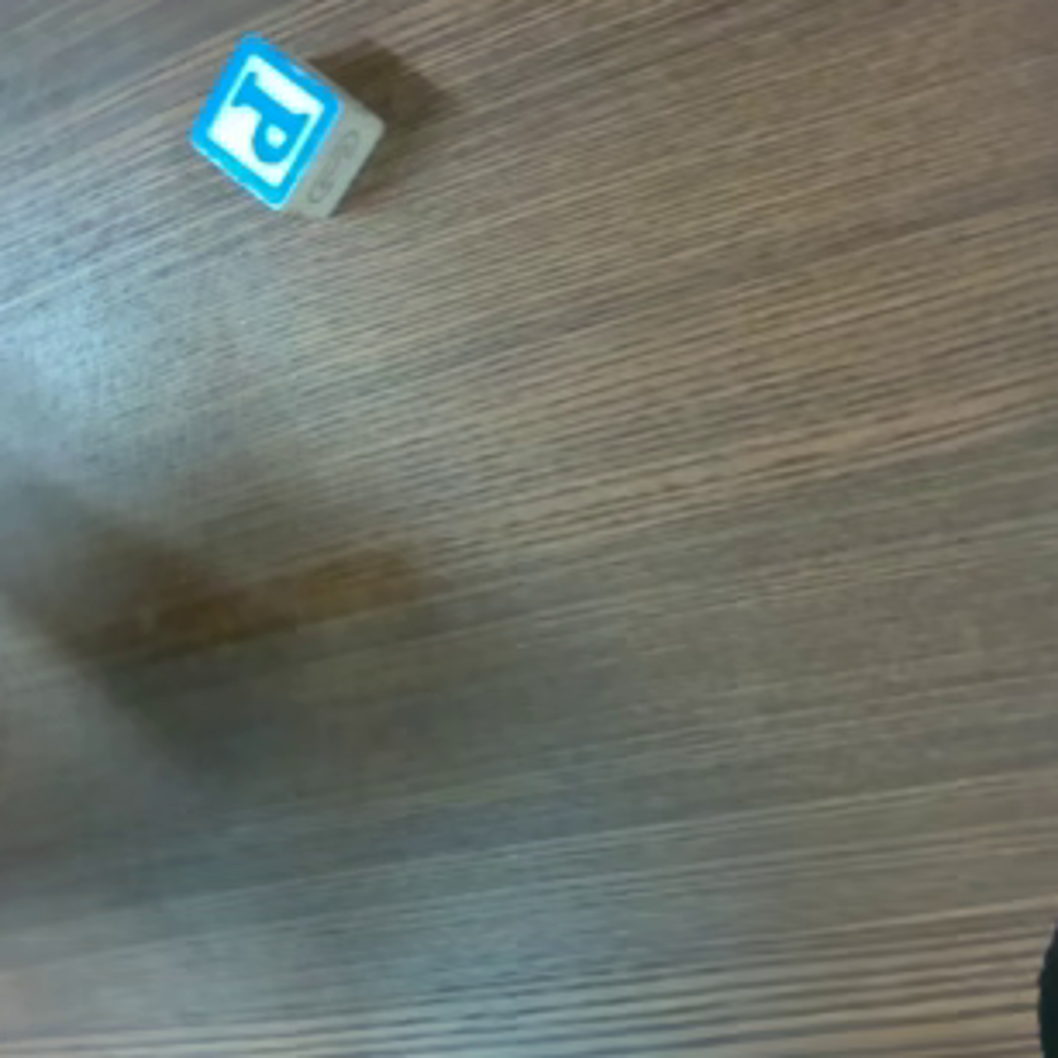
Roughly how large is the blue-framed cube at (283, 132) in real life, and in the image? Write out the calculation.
Actual span ≈ 3.8 cm
Edge pixels: (215, 87), (352, 179)
Apparent span = sqrt((352 - 215)^2 + (179 - 87)^2) = 165 px
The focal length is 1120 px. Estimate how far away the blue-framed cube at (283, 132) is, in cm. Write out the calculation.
Depth = focal length * actual span / apparent span = 1120 * 3.8 / 165 = 25.8 cm
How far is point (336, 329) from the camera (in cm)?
29.8
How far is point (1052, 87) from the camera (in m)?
0.246
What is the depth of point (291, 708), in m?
0.325
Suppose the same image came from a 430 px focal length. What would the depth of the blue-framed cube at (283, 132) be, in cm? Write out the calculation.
Depth = focal length * actual span / apparent span = 430 * 3.8 / 165 = 9.9 cm
